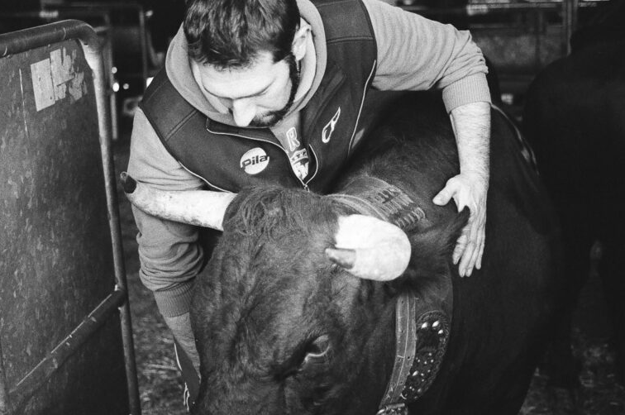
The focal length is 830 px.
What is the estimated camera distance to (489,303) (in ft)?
8.45

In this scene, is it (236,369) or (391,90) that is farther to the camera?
(391,90)

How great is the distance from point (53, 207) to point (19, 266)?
27 cm

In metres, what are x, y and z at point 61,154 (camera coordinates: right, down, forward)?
(-0.76, -0.16, 2.54)

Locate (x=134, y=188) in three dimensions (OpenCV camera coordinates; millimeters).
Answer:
(-505, -55, 2363)

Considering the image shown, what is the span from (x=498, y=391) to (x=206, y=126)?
130 centimetres

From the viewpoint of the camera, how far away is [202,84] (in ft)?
7.20

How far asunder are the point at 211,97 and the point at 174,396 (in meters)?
2.21

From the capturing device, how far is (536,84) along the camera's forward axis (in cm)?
439

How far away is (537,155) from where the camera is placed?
4.32 m

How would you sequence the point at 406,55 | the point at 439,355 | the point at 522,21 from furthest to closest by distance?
the point at 522,21 → the point at 406,55 → the point at 439,355

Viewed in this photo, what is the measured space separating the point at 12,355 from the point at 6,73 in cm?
75

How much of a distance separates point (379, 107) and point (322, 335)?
1.21 meters

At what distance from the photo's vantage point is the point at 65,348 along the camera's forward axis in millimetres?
2536

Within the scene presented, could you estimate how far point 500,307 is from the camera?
2641 mm

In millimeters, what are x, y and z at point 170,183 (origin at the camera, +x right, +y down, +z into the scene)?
(-414, -71, 2434)

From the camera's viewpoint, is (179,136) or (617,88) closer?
(179,136)

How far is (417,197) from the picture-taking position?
2360 millimetres

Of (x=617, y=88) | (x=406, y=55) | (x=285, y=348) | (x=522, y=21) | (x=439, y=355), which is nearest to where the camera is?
(x=285, y=348)

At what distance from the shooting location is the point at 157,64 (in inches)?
377

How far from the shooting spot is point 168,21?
9.09 m

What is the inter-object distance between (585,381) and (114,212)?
8.14 feet

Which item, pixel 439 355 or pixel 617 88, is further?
pixel 617 88
